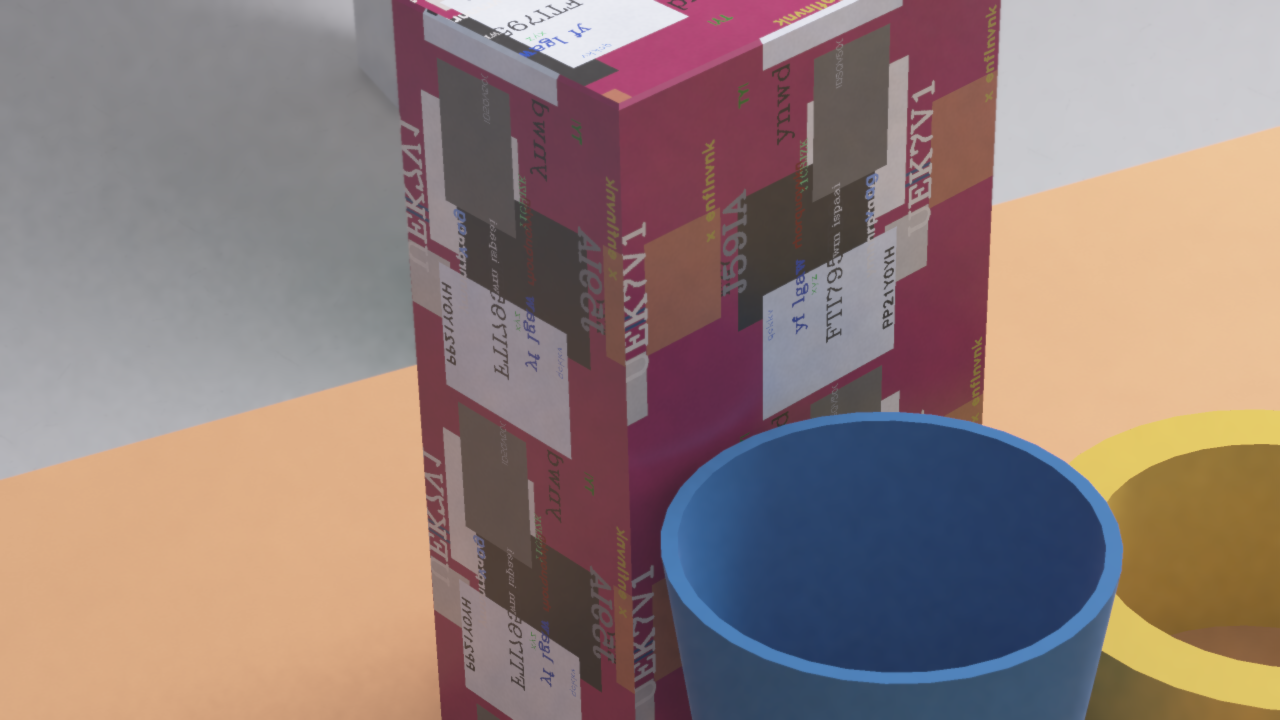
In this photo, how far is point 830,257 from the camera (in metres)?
0.60

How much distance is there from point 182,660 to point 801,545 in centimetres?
15.8

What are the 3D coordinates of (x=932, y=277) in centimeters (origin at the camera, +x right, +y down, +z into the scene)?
(5.7, -1.6, 62.8)

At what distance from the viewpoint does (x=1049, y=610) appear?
601mm

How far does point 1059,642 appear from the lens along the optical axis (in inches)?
21.60

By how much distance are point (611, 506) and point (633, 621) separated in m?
0.03

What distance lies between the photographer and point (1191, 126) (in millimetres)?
2299

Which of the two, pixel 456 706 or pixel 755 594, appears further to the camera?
pixel 456 706

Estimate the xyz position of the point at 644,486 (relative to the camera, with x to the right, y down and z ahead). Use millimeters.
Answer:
(1, 23, 591)

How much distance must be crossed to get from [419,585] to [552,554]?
10.9 centimetres

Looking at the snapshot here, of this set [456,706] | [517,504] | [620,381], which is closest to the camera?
[620,381]

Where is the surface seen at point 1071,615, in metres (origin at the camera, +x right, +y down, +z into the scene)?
(0.080, 0.047, 0.592)

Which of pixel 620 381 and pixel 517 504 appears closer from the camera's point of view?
pixel 620 381

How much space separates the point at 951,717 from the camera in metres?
0.55

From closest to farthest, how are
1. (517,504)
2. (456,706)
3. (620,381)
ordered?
(620,381), (517,504), (456,706)

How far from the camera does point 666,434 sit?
23.20 inches

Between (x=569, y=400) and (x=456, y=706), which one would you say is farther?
(x=456, y=706)

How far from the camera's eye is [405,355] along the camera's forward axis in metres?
2.06

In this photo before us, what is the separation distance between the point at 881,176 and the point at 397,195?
165.1cm

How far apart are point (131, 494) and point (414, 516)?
6.8cm

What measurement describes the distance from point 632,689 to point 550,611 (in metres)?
0.02

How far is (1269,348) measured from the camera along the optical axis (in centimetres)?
79.5

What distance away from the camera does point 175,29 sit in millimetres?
2461
